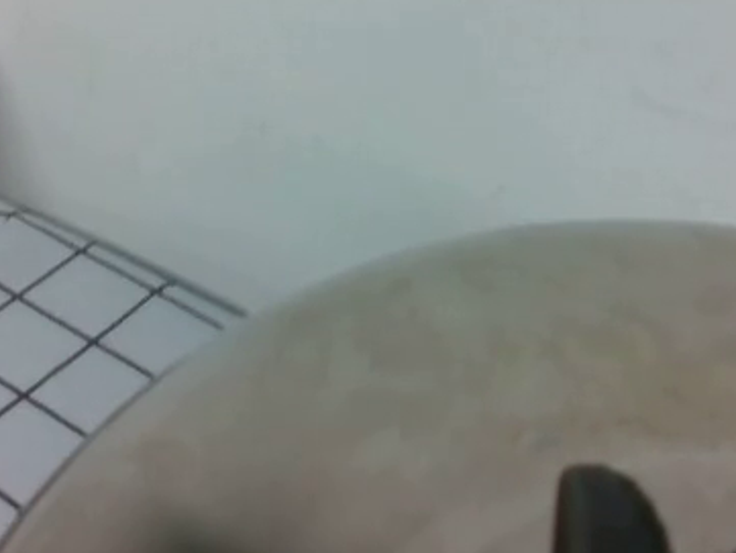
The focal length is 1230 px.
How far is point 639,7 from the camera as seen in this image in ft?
1.342

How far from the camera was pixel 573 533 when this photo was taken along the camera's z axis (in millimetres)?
103

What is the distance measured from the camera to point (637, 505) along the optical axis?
108 mm

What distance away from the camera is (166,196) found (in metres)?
0.619

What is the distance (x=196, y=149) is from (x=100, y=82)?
0.064m

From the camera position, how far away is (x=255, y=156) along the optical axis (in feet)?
1.851

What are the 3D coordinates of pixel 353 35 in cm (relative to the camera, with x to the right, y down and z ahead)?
(-0.6, -9.7, 49.3)

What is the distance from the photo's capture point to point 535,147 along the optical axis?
467 mm

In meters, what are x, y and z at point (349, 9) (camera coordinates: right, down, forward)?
(-0.007, -0.106, 0.487)

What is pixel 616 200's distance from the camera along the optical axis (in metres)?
0.455

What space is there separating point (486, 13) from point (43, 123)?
295 millimetres

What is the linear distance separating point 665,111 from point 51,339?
0.312 m

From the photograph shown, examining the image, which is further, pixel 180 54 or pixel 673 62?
pixel 180 54

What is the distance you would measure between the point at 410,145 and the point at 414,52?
0.043m

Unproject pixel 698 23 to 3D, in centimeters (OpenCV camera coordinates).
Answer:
(10.6, -8.1, 39.9)

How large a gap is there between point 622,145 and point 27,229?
338 millimetres

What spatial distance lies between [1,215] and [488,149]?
0.303 meters

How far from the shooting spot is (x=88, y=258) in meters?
0.632

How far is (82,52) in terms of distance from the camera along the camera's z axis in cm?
60.1
